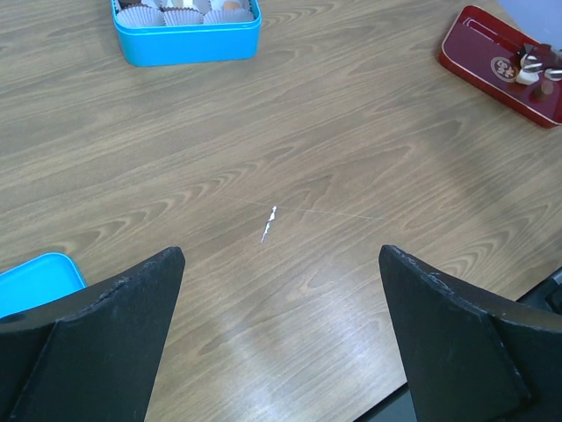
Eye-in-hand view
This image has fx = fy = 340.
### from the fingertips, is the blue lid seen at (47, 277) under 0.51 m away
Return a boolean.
true

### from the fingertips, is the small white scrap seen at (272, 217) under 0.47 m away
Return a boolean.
true

